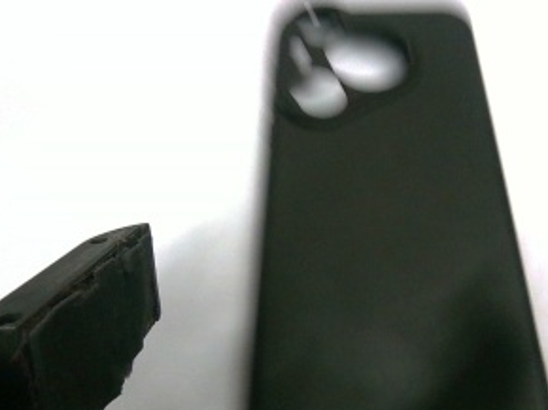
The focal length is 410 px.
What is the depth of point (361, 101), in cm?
16.7
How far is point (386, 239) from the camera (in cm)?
14.0
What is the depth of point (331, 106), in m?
0.167
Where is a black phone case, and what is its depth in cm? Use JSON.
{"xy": [397, 367], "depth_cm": 10.5}
